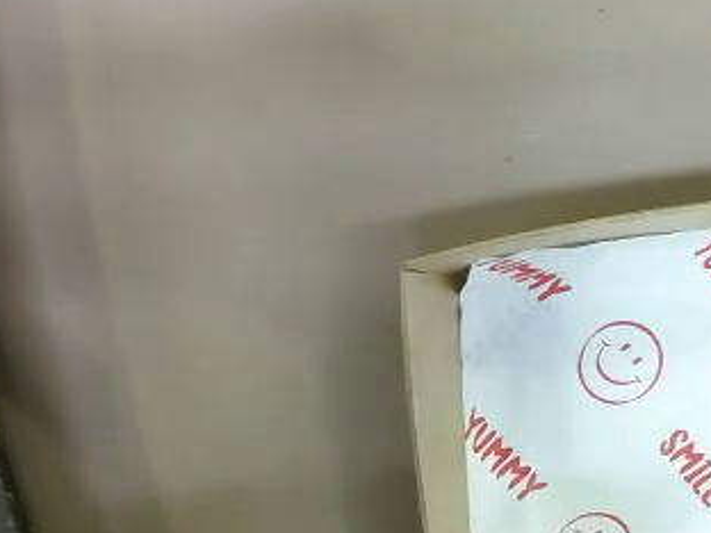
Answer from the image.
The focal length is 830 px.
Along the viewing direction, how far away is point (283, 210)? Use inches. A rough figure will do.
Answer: 6 in, roughly.
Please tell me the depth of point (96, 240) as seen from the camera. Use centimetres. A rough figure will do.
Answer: 17 cm from the camera.
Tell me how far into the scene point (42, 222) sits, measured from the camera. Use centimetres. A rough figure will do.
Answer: It's about 17 cm away.
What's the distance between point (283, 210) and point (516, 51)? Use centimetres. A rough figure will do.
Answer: Close to 6 cm.
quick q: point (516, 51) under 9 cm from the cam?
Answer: no
